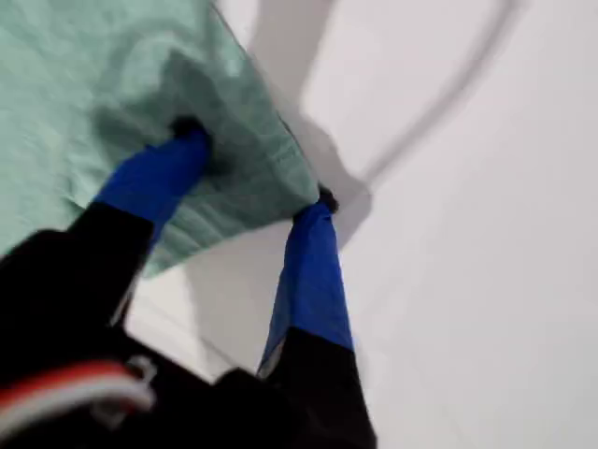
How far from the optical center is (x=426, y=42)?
142mm

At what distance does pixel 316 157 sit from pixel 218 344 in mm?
125

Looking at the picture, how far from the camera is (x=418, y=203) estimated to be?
173 mm

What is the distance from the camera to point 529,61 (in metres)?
0.139

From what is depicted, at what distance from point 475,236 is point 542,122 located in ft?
0.154

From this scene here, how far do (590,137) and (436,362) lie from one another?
11.6 cm

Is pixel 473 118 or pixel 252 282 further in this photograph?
pixel 252 282

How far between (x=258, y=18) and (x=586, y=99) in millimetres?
105

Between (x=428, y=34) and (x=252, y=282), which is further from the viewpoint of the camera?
(x=252, y=282)

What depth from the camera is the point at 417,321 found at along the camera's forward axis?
20.3 centimetres

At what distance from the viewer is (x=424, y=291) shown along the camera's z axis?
0.193 m

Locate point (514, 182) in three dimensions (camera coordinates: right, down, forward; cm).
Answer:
(7.6, -1.4, 16.0)

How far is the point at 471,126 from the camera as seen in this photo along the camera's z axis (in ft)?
0.502

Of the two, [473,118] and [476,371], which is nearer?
[473,118]

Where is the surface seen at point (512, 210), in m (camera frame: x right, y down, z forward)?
(0.077, -0.005, 0.165)

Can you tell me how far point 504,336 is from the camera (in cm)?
19.5

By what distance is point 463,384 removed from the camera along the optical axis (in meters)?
0.216
